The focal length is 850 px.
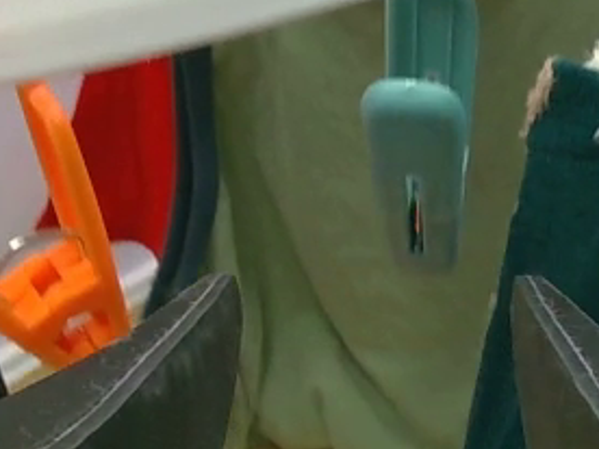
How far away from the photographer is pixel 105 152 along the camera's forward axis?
0.657 meters

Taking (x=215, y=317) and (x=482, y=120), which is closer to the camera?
(x=215, y=317)

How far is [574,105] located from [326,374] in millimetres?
442

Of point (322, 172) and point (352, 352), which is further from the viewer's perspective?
point (352, 352)

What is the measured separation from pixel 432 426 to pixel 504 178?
179 millimetres

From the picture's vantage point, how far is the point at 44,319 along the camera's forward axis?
163 mm

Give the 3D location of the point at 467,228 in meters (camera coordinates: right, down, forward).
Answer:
(0.104, 0.003, 0.516)

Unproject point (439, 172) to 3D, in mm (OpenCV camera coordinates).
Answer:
(26, -10, 156)

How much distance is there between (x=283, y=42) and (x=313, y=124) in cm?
5.3

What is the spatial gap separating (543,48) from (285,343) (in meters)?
0.262

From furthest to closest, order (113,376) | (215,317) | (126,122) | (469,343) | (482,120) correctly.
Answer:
(126,122) > (469,343) > (482,120) > (215,317) > (113,376)

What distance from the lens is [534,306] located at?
124 millimetres

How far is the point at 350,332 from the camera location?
0.570 m

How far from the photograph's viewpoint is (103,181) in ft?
2.198

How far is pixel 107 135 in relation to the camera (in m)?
0.648

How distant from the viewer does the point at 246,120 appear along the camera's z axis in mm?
521

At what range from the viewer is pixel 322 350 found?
581 millimetres

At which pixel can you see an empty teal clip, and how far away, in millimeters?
[419, 126], 149 millimeters
